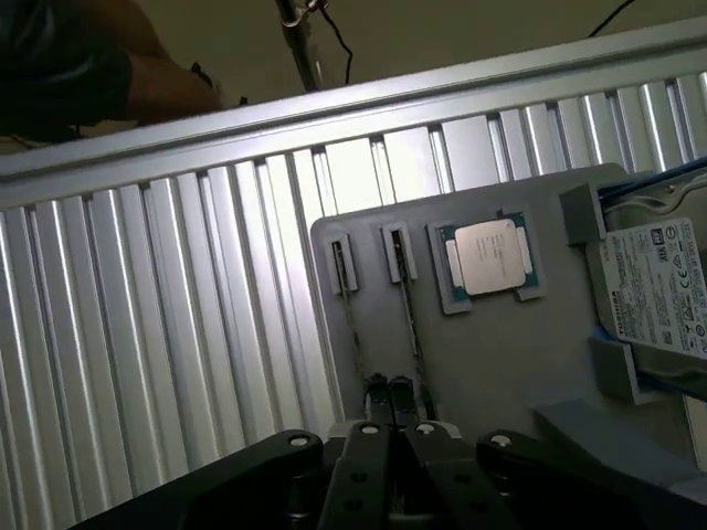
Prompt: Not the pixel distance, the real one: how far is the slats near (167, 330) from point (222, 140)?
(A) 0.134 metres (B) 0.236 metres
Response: A

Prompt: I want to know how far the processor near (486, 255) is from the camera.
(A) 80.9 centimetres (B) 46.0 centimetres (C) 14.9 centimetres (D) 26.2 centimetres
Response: D

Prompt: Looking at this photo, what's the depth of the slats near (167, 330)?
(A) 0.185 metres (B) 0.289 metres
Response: B

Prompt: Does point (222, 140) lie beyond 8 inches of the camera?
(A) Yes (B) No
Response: A

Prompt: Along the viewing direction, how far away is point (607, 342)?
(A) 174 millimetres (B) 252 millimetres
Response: B

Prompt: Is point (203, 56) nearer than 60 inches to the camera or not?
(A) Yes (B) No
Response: A

